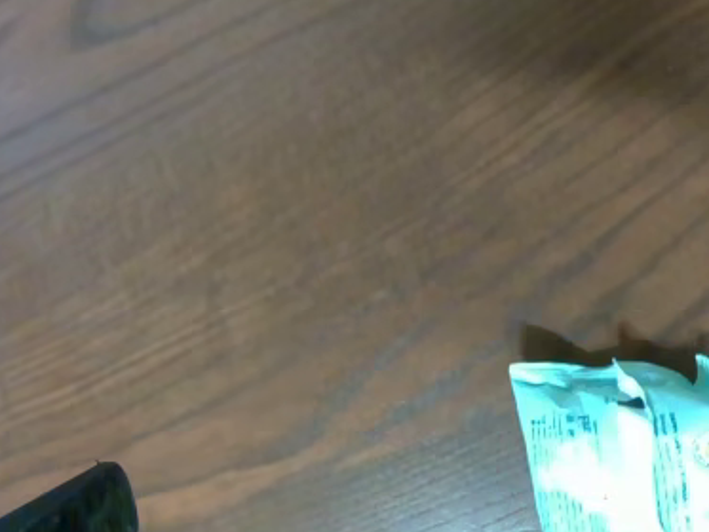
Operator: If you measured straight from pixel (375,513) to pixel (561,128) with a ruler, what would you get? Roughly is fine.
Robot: 18cm
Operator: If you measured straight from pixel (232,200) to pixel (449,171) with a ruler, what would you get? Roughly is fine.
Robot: 11cm
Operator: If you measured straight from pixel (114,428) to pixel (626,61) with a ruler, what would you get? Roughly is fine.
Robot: 29cm
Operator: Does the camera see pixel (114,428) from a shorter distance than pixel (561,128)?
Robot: no
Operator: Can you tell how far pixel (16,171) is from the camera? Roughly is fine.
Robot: 36cm
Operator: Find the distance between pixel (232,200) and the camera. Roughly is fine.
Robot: 30cm
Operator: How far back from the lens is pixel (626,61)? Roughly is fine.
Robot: 24cm
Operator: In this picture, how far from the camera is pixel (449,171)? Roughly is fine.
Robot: 26cm
